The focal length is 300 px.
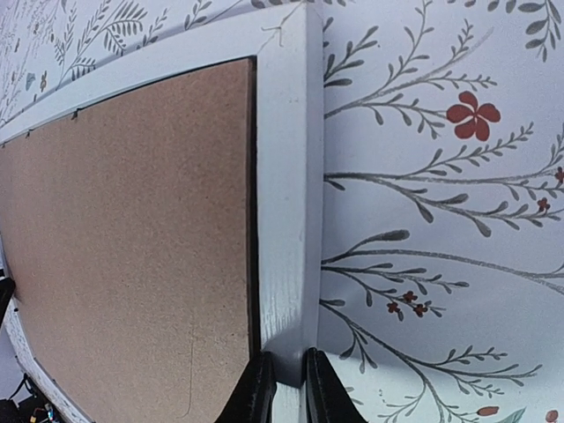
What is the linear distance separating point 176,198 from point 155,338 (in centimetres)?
7.8

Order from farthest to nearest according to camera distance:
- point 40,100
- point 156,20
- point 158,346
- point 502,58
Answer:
1. point 40,100
2. point 158,346
3. point 156,20
4. point 502,58

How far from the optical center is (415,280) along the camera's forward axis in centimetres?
8.3

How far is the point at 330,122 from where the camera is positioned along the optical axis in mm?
87

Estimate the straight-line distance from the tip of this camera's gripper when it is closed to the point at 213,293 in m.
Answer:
0.038

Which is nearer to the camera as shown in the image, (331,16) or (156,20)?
(331,16)

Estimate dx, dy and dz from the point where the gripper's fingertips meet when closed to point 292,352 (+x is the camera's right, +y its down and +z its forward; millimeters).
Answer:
(2, -5, 0)

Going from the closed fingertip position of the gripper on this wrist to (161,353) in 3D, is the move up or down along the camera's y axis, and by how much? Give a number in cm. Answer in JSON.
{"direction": "down", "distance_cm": 2.1}

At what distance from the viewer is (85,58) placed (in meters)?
0.140

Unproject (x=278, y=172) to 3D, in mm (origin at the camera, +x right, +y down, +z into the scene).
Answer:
(-2, -11, 90)

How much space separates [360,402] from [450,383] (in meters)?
0.035

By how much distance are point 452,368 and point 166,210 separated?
12.1cm

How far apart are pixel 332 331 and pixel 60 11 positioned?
0.933 feet

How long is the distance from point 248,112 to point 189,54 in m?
0.037

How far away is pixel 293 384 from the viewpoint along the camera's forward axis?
0.310ft

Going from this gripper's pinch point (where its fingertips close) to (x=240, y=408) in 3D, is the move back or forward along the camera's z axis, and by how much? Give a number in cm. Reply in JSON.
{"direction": "back", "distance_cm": 3.2}

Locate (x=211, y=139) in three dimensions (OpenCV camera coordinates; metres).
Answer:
(-0.025, -0.024, 0.098)

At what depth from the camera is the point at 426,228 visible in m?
0.080

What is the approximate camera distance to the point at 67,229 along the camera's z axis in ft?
0.528

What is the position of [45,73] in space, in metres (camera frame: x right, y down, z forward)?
(-0.191, -0.109, 0.171)

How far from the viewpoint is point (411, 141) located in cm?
7.8

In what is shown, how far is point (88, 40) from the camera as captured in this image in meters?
0.138

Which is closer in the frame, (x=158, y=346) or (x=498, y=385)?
(x=498, y=385)

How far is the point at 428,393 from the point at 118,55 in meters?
0.204

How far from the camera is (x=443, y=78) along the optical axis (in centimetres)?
7.0

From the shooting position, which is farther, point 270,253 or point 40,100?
point 40,100

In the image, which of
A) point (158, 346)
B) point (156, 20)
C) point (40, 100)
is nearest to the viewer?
point (156, 20)
